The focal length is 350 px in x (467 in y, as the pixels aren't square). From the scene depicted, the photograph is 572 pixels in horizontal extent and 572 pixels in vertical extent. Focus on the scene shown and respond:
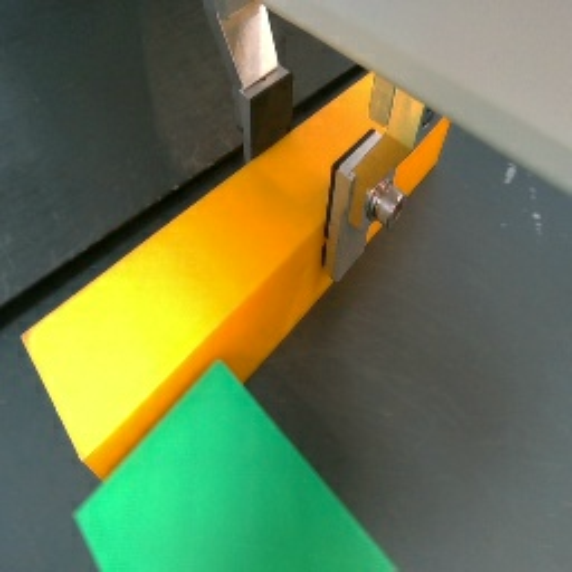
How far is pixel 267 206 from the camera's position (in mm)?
125

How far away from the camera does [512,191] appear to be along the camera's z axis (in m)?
0.190

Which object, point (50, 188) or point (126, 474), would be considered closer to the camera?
point (126, 474)

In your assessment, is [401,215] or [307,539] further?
[401,215]

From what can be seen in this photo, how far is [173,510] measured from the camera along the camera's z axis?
8.2 centimetres

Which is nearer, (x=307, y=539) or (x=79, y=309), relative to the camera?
(x=307, y=539)

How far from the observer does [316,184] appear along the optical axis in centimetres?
13.2

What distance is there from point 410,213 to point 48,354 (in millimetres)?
162

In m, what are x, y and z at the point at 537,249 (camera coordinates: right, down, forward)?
(0.125, -0.014, 0.168)

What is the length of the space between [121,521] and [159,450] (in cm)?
1.4

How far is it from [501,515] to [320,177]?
104 mm

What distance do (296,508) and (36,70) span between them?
16.7cm

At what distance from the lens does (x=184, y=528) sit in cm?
8.0

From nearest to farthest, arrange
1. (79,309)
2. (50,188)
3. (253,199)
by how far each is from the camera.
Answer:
(79,309) < (253,199) < (50,188)

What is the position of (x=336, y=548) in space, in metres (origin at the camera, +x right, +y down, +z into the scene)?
(0.013, 0.044, 0.078)

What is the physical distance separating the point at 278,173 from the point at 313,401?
6.6 cm

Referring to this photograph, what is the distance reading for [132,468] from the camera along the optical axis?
0.286 feet

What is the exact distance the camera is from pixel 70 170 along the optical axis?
15.4 centimetres

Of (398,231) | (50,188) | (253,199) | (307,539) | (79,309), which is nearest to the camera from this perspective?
(307,539)

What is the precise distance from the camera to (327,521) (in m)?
0.081

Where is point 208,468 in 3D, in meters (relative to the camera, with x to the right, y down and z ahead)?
(-0.018, 0.034, 0.087)

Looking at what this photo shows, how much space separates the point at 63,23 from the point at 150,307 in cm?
12.2

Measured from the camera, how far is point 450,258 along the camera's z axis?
0.540 feet
